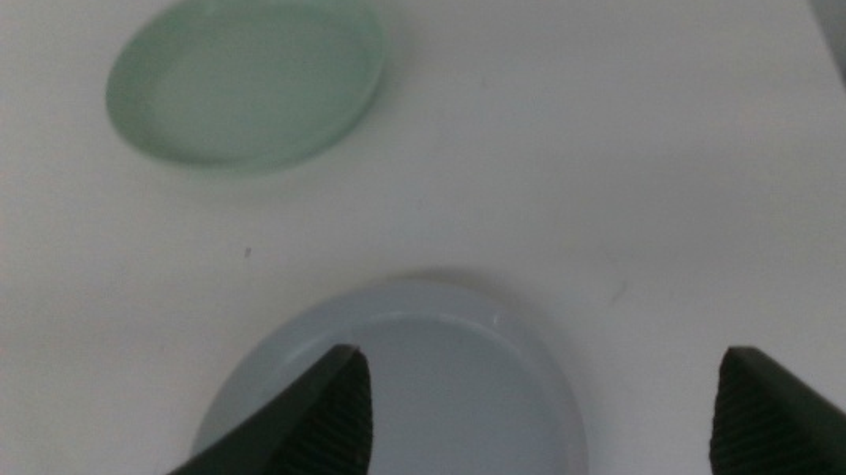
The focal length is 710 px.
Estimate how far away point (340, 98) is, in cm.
49.0
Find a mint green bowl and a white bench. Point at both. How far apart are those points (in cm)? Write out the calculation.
Mint green bowl: pixel (247, 71), depth ≈ 50.9 cm
White bench: pixel (632, 127), depth ≈ 45.8 cm
Offset in the image plane ≈ 26.8 cm
Depth offset = 50.9 - 45.8 = 5.1 cm
Total distance = √(offset in the image plane² + depth offset²) = √(26.8² + 5.1²) = 27.3 cm
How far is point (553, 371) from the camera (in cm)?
36.1
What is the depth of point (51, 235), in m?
0.433
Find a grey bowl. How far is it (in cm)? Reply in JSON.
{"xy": [403, 384], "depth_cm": 36.9}
